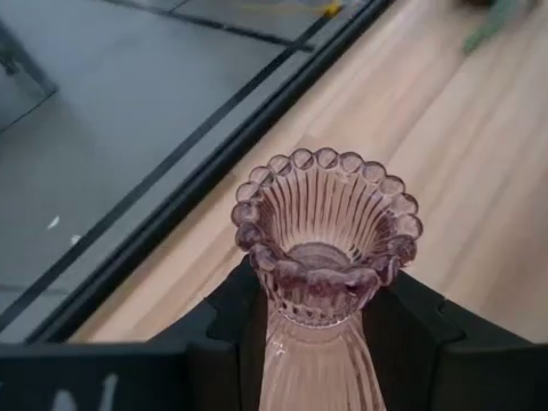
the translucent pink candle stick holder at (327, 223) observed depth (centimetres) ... 10.2
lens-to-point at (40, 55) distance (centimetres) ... 266.3
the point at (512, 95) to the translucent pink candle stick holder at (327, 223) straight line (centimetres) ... 34.3
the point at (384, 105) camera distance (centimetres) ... 37.9
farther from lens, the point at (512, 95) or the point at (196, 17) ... point at (196, 17)
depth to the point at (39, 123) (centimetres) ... 215.7
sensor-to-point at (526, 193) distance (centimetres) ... 28.5
